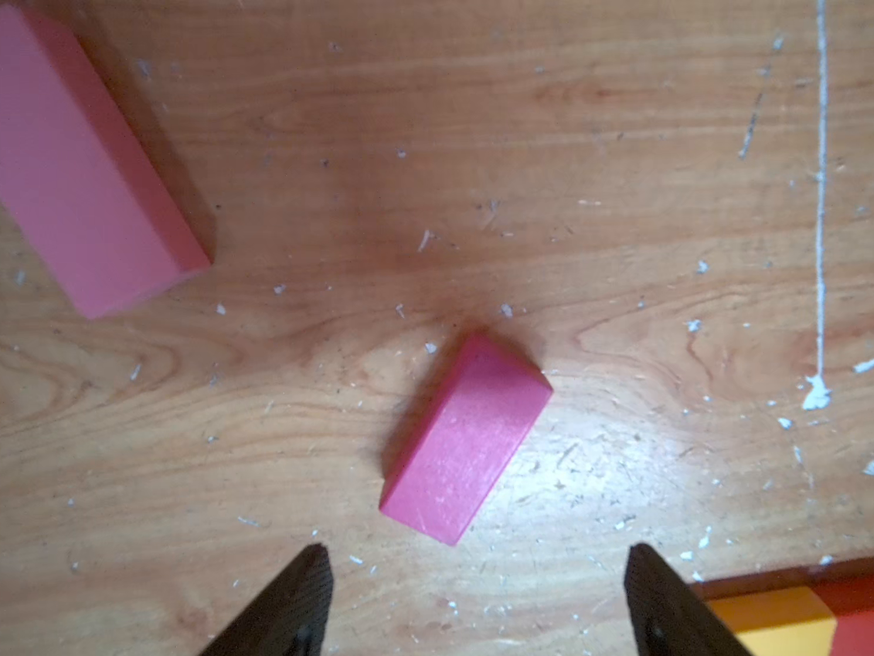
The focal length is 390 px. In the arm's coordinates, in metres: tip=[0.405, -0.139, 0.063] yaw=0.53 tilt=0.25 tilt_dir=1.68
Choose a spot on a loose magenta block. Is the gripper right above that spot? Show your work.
Loose magenta block: pixel (465, 439)
Going straight down, the gripper lands at: (466, 487)
Error right in the image: about -0.001 m
Error up in the image: about 0.016 m
Image right, in the arm's axes = (cos(yaw), sin(yaw)) = (cos(0.53), sin(0.53)) = (0.863, 0.506)
Image up, in the arm's axes = (-sin(yaw), cos(yaw)) = (-0.506, 0.863)
Move = error right * image right + error up * image up = -0.001 * (0.863, 0.506) + 0.016 * (-0.506, 0.863) = (-0.009, 0.013) m
New position = tip + move = (0.405, -0.139) + (-0.009, 0.013) = (0.396, -0.126) m
Length of the move = sqrt((-0.009)^2 + 0.013^2) = 0.016 m
Lined up (within 0.02 m)? 0.016 < 0.02, so yes
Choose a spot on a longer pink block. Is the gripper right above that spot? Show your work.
Longer pink block: pixel (60, 159)
Going straight down, the gripper lands at: (466, 487)
Error right in the image: about -0.098 m
Error up in the image: about 0.089 m
Image right, in the arm's axes = (cos(yaw), sin(yaw)) = (cos(0.53), sin(0.53)) = (0.863, 0.506)
Image up, in the arm's axes = (-sin(yaw), cos(yaw)) = (-0.506, 0.863)
Move = error right * image right + error up * image up = -0.098 * (0.863, 0.506) + 0.089 * (-0.506, 0.863) = (-0.130, 0.027) m
New position = tip + move = (0.405, -0.139) + (-0.130, 0.027) = (0.275, -0.112) m
Length of the move = sqrt((-0.130)^2 + 0.027^2) = 0.133 m
Lined up (within 0.02 m)? 0.133 >= 0.02, so no
